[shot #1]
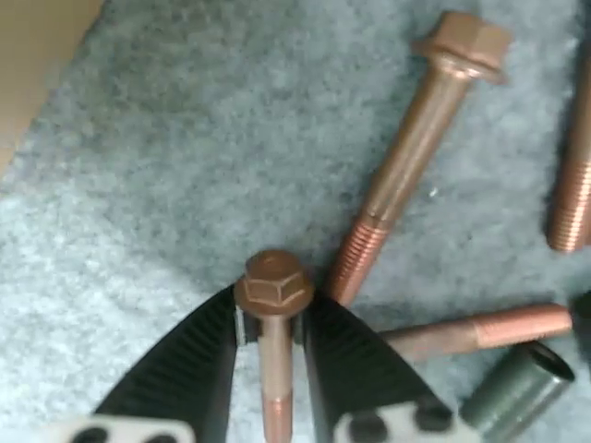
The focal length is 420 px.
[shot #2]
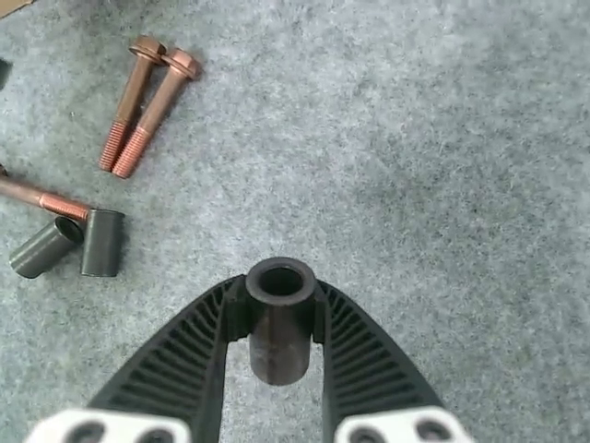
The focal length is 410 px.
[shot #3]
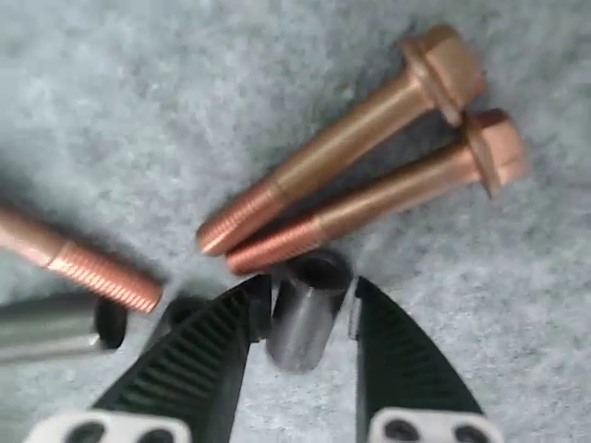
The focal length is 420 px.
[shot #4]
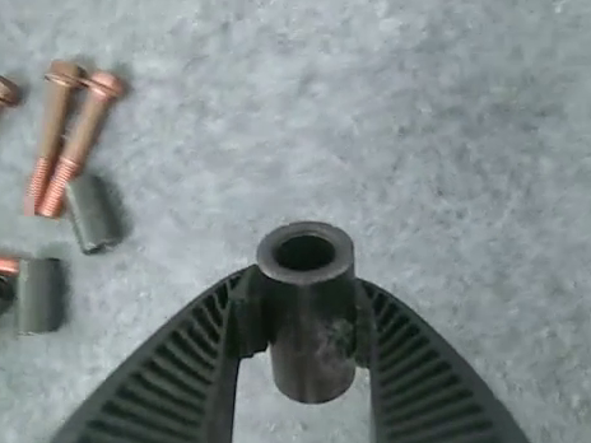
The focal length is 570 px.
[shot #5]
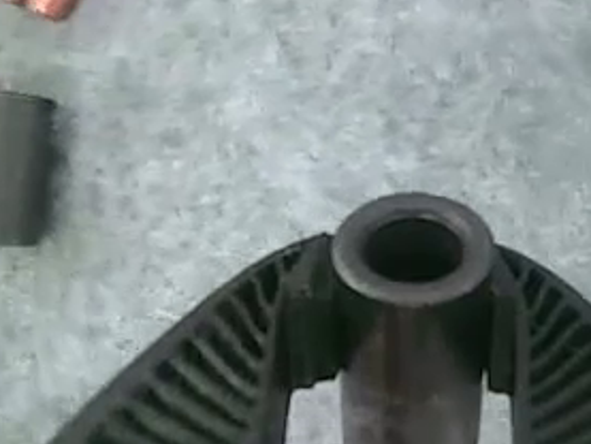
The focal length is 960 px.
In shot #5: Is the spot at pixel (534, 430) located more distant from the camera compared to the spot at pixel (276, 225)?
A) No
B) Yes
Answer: A
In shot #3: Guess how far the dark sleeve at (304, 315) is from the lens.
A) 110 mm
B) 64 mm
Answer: A
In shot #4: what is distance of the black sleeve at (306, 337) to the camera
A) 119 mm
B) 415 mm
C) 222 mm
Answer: A
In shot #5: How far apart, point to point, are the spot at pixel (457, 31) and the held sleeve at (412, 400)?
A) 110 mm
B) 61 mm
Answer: A
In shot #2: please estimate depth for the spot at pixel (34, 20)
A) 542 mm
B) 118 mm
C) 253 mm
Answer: C
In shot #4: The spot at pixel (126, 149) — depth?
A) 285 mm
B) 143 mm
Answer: A
